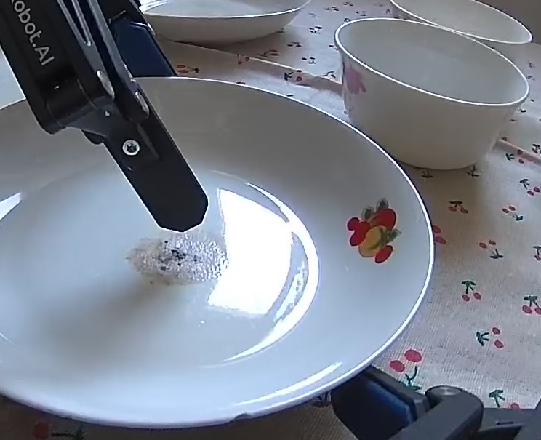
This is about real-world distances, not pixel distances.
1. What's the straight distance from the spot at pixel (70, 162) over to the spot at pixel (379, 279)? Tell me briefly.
The distance is about 11.9 centimetres.
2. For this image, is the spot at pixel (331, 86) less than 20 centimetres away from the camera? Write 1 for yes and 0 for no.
0
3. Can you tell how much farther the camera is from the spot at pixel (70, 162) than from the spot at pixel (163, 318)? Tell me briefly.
Roughly 3.8 centimetres.
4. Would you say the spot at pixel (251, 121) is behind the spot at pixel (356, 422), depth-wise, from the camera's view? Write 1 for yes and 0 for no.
1
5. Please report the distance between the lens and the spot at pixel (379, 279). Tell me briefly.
It's 15.9 centimetres away.
